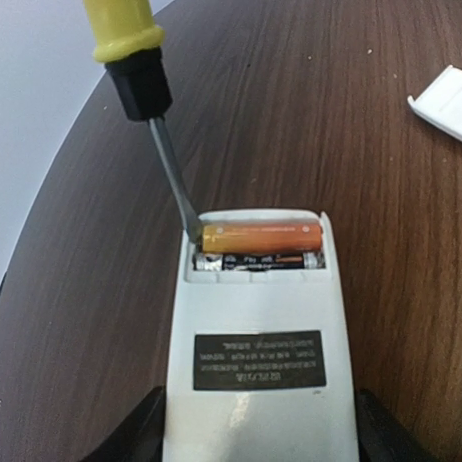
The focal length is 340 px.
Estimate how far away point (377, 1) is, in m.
0.180
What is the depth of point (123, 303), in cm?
19.4
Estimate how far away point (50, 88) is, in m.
0.525
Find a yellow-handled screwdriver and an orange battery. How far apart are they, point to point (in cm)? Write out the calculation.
Yellow-handled screwdriver: pixel (127, 34), depth ≈ 6.5 cm
Orange battery: pixel (285, 237), depth ≈ 11.6 cm
Gap across the image ≈ 6.2 cm
Depth gap = 11.6 − 6.5 = 5.1 cm
Distance = √(gap across the image² + depth gap²) = √(6.2² + 5.1²) = 8.0 cm
